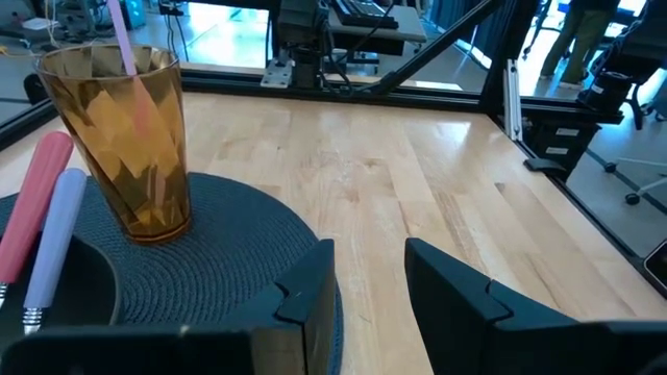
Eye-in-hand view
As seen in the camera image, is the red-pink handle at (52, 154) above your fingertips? yes
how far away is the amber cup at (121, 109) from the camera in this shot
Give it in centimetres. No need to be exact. 23
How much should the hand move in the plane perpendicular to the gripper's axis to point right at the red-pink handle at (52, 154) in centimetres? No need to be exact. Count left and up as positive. [19, 0]
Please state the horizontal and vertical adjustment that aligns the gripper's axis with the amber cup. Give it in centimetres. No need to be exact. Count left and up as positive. [16, 3]
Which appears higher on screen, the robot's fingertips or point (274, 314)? the robot's fingertips
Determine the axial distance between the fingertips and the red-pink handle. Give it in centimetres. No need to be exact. 11
